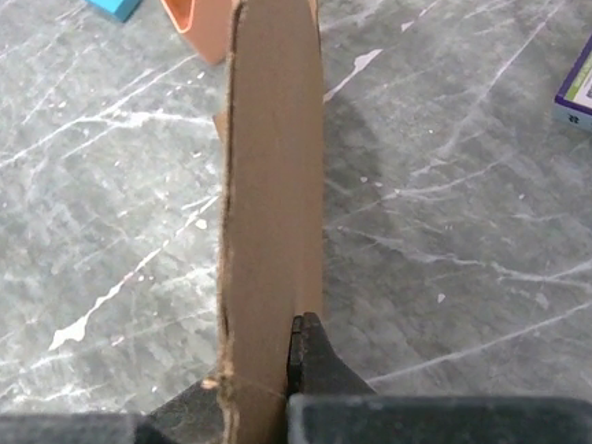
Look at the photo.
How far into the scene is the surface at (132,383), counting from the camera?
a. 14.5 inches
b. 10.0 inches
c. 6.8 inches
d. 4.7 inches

a

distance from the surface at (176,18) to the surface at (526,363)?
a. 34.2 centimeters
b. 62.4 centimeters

a

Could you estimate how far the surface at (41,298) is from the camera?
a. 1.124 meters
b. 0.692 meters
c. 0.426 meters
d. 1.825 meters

c

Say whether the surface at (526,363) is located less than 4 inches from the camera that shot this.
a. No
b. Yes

a

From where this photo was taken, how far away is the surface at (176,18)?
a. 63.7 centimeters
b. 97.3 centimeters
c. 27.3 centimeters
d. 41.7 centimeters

d

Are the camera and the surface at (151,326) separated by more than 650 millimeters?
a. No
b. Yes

a

